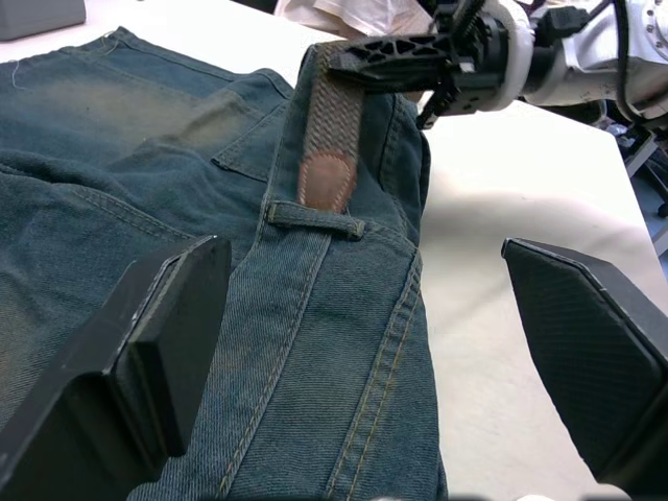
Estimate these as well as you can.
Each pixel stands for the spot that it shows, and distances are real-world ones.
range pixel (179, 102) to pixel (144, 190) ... 0.15 m
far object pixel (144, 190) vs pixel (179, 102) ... pixel (179, 102)
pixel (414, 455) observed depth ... 0.16 m
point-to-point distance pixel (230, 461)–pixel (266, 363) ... 0.04 m
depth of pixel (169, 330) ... 0.06 m
